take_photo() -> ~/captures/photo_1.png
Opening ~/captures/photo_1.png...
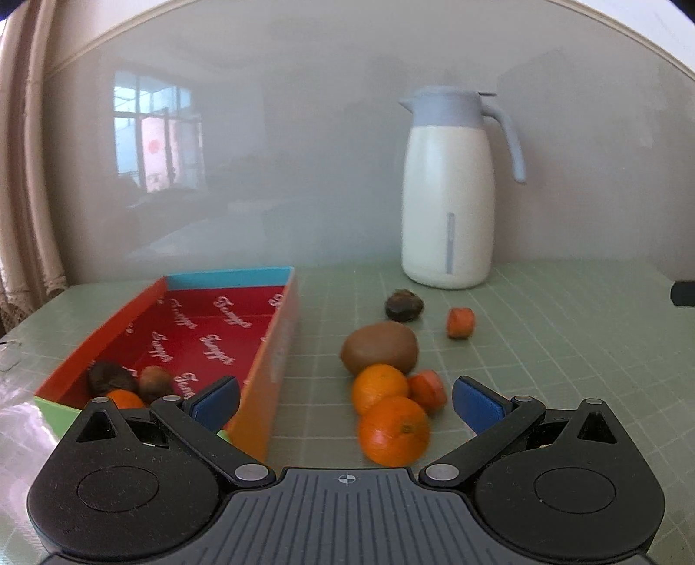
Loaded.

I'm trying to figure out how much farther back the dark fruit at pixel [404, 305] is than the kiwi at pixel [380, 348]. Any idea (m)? 0.102 m
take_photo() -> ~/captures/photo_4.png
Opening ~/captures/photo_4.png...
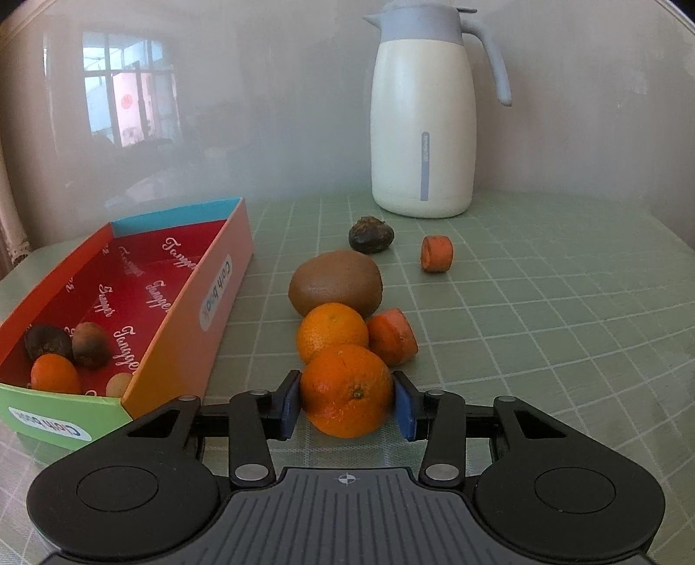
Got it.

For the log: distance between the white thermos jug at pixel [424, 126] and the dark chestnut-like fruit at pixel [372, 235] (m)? 0.140 m
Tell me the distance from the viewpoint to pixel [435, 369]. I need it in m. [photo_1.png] 0.268 m
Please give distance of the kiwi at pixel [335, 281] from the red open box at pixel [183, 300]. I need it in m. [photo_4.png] 0.088 m
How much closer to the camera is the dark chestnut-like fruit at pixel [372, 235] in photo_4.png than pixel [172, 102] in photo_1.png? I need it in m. 0.143 m
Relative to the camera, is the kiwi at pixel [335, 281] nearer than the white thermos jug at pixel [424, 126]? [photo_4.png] yes
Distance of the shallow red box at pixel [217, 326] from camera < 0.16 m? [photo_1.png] no
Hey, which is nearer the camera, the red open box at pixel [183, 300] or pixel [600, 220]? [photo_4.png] the red open box at pixel [183, 300]
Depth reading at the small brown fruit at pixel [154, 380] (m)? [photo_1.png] 0.215 m
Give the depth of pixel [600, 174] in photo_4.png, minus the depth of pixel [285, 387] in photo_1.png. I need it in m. 0.180 m
